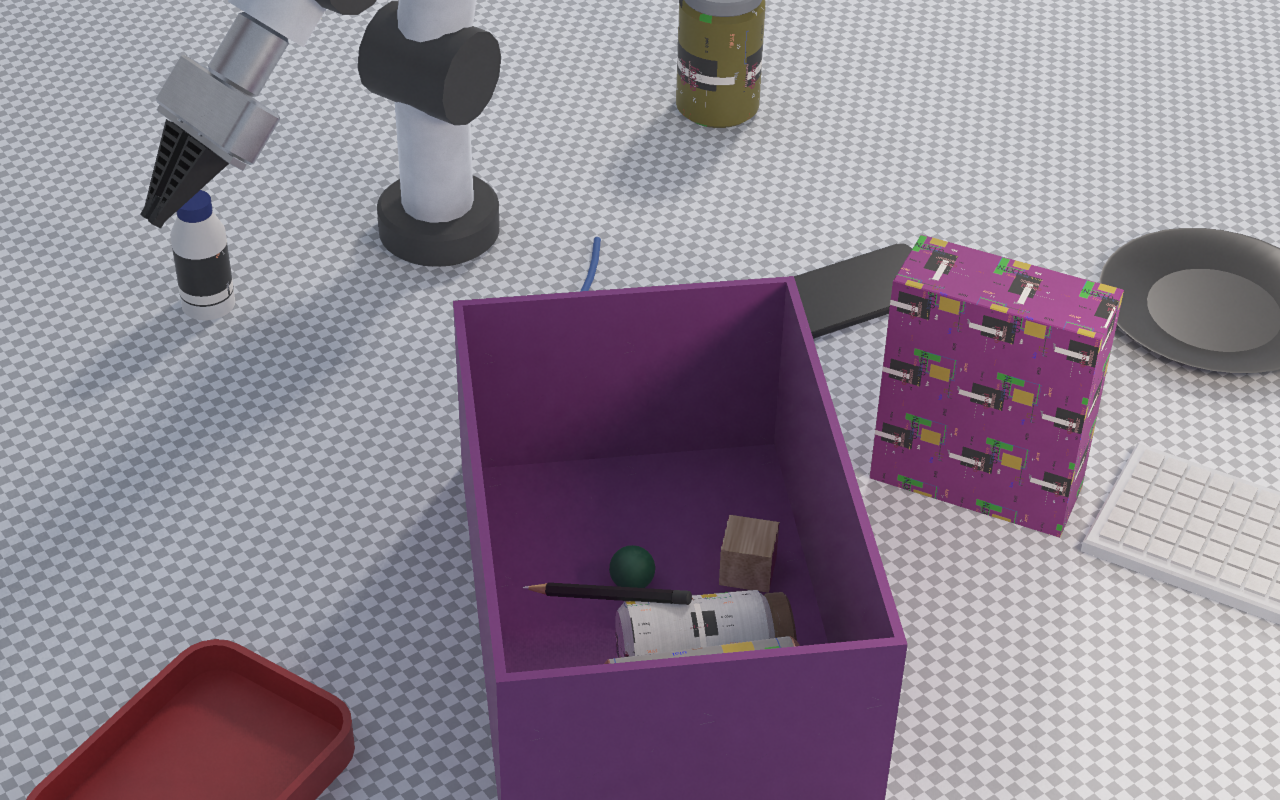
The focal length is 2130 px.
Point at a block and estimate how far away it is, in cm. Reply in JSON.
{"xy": [748, 553], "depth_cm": 158.2}
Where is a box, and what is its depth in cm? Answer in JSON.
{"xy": [992, 383], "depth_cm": 159.2}
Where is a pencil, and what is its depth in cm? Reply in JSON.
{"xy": [613, 593], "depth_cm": 150.4}
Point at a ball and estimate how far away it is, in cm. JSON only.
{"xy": [632, 567], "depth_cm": 158.1}
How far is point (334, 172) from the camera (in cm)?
201.1
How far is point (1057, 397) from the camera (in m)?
1.574
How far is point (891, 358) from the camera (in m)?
1.619
